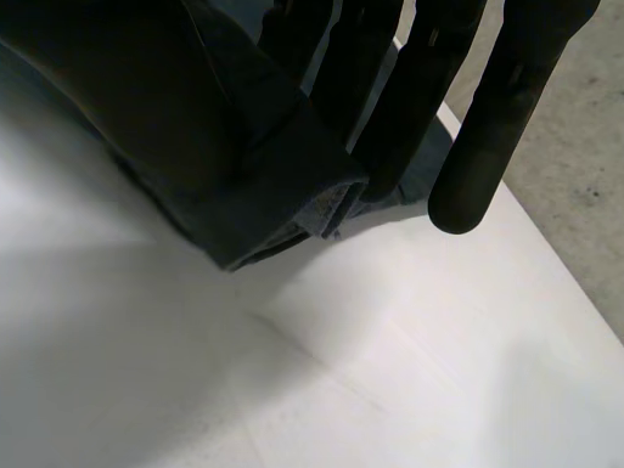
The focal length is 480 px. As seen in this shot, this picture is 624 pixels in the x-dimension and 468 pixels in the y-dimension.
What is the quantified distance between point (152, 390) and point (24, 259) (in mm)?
59

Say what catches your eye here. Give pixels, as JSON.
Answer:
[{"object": "shorts", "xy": [277, 190]}]

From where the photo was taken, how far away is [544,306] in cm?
43.8

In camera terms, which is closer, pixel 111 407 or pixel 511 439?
pixel 111 407

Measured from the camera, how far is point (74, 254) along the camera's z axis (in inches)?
6.48

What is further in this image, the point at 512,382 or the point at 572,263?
the point at 572,263

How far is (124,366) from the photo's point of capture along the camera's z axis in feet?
0.514

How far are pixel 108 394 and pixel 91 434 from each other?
0.041 ft

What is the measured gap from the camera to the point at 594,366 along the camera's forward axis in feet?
1.444

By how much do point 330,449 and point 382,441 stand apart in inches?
1.28

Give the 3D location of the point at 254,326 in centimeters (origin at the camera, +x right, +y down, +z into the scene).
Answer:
(-2.4, 3.8, 20.0)

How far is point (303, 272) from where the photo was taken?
23.9 centimetres

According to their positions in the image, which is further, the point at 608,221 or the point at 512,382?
the point at 608,221

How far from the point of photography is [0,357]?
136mm

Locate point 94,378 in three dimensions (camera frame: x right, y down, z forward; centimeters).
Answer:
(-6.8, 4.5, 14.9)

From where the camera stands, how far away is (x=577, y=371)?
1.334 feet

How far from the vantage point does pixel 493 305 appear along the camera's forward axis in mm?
364

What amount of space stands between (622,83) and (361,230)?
420 millimetres
